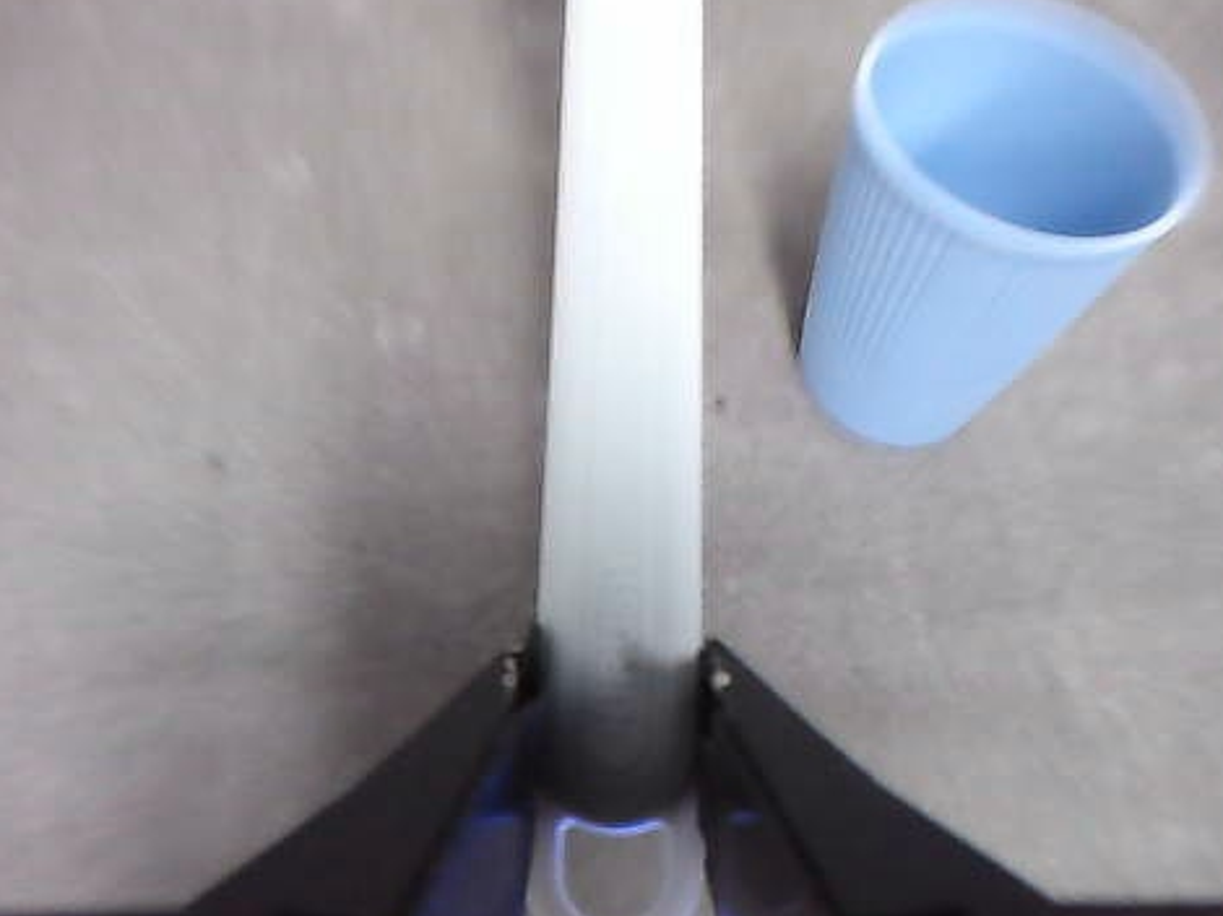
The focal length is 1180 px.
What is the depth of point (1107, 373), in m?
0.384
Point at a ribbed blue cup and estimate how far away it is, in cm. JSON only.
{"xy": [1026, 149], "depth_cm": 32.1}
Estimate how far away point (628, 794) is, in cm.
11.8
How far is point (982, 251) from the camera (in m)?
0.260
